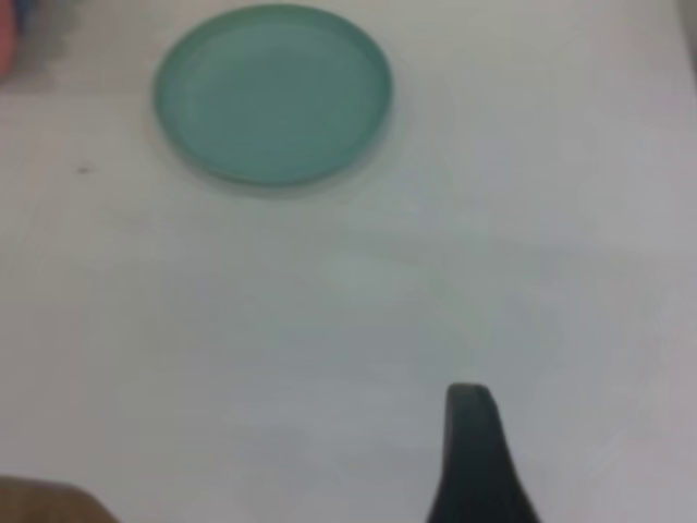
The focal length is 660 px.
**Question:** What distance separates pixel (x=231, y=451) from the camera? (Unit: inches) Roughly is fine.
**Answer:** Approximately 17 in.

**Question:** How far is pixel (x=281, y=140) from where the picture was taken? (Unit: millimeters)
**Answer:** Depth: 551 mm.

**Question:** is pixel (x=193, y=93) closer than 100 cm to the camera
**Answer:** Yep.

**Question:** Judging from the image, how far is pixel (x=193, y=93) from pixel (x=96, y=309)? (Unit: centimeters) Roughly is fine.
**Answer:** It comes to 21 cm.

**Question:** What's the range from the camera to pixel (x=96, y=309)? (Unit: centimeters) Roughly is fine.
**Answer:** Approximately 48 cm.

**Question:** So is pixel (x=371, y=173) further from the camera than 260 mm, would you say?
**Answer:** Yep.

